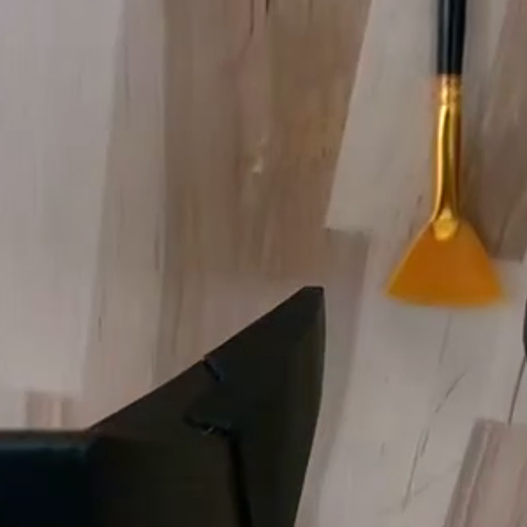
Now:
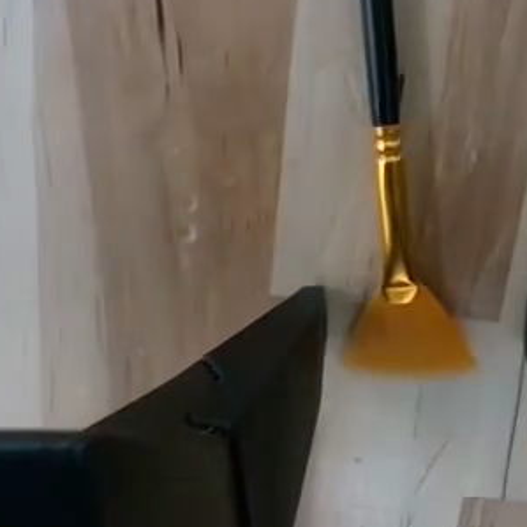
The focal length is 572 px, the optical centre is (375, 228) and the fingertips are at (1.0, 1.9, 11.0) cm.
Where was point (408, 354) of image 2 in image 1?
[442, 286]
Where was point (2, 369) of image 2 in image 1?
[54, 290]
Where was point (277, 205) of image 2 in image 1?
[341, 144]
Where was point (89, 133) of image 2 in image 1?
[172, 62]
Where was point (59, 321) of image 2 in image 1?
[119, 245]
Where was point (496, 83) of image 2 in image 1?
out of view
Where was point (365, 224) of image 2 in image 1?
[419, 166]
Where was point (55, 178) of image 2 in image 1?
[134, 105]
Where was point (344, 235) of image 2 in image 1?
[399, 174]
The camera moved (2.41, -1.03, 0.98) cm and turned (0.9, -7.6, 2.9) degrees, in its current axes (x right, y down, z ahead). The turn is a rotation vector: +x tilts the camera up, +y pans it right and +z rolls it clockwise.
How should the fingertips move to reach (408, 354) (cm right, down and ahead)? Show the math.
Match in image 1: (442, 286)
Lens distortion: small
With the camera's turn undone = (442, 286) rotated by (-0.9, 7.6, -2.9) degrees = (524, 291)
Shift in x = 524 − 408 = 116 px
Pixels from centre = 524 − 375 = 149 px
Depth = (focal length × move right − pixels from centre × move ahead) / shift = (572 × 2.41 − 149 × 0.98) / 116 = (1378.52 − 146.02) / 116 = 1232.5 / 116 = 10.6 cm
Right of the camera = (x − centre x) × depth / focal length = (408 − 375) × 10.6 / 572 = 0.6 cm
Down from the camera = (y − centre y) × depth / focal length = (354 − 228) × 10.6 / 572 = 2.3 cm
From the fingertips = (right, down, depth) − fingertips = (0.6, 2.3, 10.6) − (1.0, 1.9, 11.0) = (-0.4, 0.4, -0.4) cm
Would closing now pinch that exact spot? yes
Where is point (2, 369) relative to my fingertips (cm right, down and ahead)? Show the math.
Match in image 1: (54, 290)
Lens distortion: small
With the camera's turn undone = (54, 290) rotated by (-0.9, 7.6, -2.9) degrees = (150, 308)
Shift in x = 150 − 2 = 148 px
Pixels from centre = 150 − 375 = -225 px
Depth = (focal length × move right − pixels from centre × move ahead) / shift = (572 × 2.41 − (-225) × 0.98) / 148 = (1378.52 − (-220.5)) / 148 = 1599.02 / 148 = 10.8 cm
Right of the camera = (x − centre x) × depth / focal length = (2 − 375) × 10.8 / 572 = -7.0 cm
Down from the camera = (y − centre y) × depth / focal length = (369 − 228) × 10.8 / 572 = 2.7 cm
From the fingertips = (right, down, depth) − fingertips = (-7.0, 2.7, 10.8) − (1.0, 1.9, 11.0) = (-8.0, 0.8, -0.2) cm
Would closing now pinch that exact spot? no
